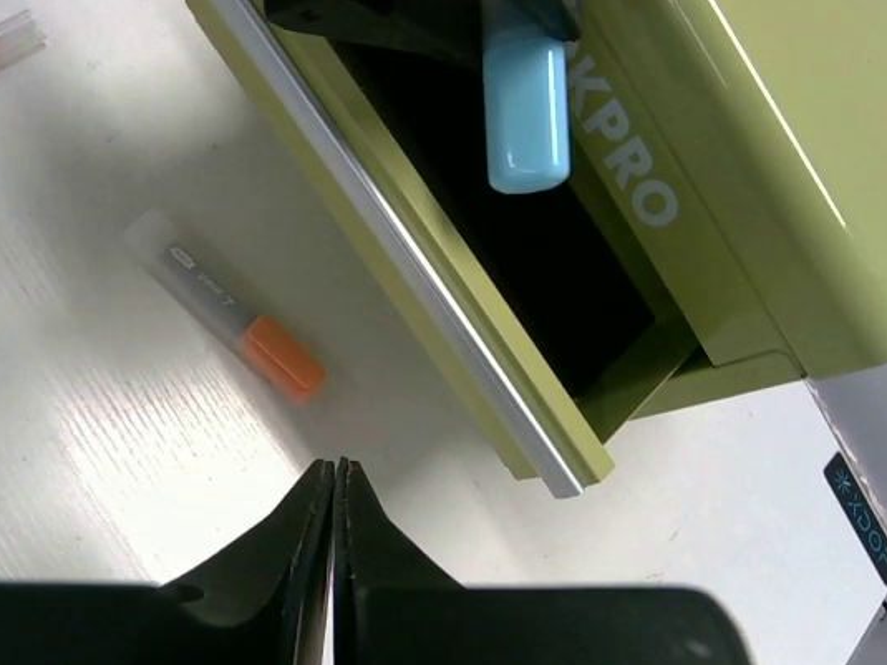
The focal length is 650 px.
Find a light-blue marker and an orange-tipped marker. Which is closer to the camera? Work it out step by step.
Light-blue marker: at (526, 105), depth ≈ 18.8 cm
Orange-tipped marker: at (251, 332), depth ≈ 31.5 cm
Compare the depths: 18.8 < 31.5
Answer: light-blue marker
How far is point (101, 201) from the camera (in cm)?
31.3
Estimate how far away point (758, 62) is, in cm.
20.2
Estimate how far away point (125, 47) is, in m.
0.34
